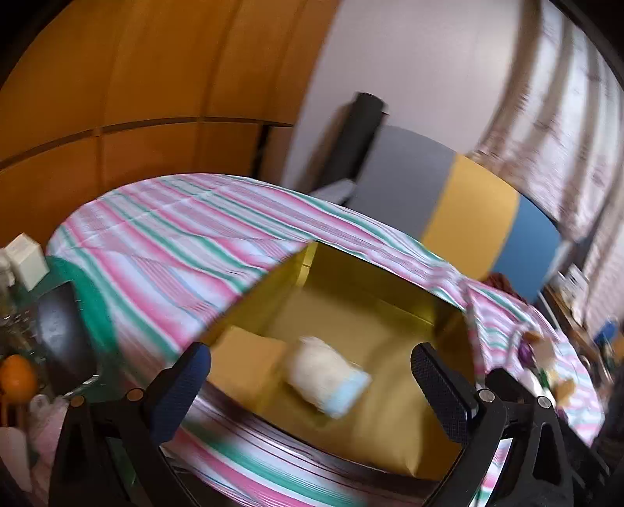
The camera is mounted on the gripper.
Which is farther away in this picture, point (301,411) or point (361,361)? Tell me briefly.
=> The farther one is point (361,361).
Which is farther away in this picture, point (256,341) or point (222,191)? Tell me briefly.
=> The farther one is point (222,191).
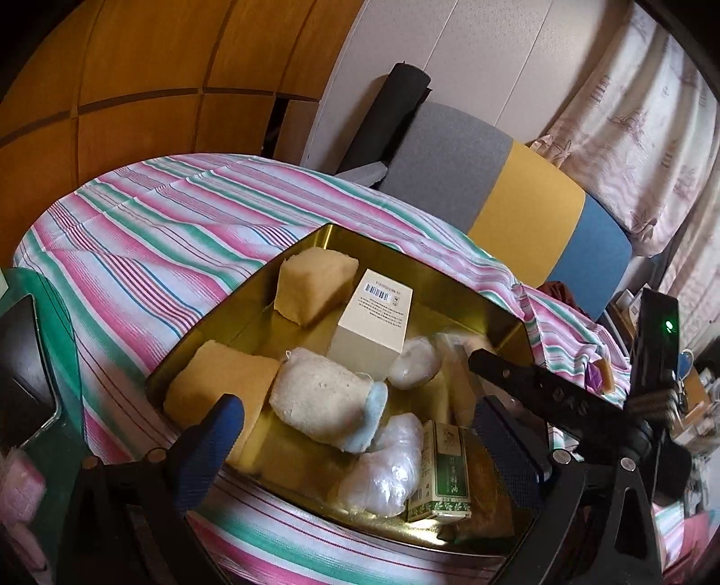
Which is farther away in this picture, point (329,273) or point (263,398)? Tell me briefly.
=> The farther one is point (329,273).
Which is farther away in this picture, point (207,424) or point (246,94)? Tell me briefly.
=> The farther one is point (246,94).
